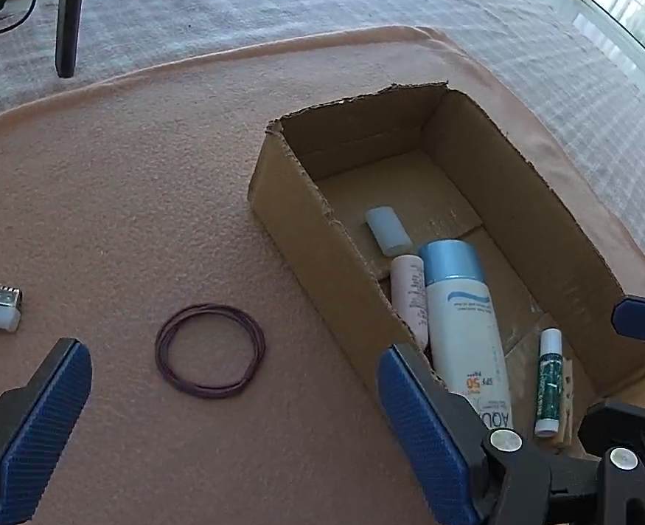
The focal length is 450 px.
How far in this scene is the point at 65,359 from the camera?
9.0 centimetres

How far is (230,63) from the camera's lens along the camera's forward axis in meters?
0.33

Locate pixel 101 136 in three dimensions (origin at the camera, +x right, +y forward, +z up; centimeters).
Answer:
(-13.9, 25.6, 8.0)

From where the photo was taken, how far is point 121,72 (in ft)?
0.96

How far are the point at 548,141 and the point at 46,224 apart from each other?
475 mm

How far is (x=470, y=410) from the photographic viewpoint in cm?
9.0

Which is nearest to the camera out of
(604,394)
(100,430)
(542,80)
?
(100,430)

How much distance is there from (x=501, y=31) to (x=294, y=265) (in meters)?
0.59

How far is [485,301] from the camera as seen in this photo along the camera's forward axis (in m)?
0.25

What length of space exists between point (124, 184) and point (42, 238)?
6.0 cm

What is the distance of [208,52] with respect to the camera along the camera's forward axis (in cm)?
33.5

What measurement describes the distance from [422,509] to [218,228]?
7.59 inches

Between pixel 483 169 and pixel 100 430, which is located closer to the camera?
pixel 100 430

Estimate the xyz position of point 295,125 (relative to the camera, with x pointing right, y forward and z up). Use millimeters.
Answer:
(-13, 234, 73)

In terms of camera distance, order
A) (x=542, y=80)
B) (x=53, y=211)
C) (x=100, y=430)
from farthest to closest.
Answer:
1. (x=542, y=80)
2. (x=53, y=211)
3. (x=100, y=430)

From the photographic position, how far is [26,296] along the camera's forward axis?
19.2 cm

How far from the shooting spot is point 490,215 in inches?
12.55

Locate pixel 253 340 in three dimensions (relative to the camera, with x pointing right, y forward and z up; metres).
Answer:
(-0.034, 0.225, -0.039)

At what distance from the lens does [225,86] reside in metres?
0.32

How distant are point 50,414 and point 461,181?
0.31 metres

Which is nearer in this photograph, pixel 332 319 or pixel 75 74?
pixel 332 319

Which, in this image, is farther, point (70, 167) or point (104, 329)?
point (70, 167)

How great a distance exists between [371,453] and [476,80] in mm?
404
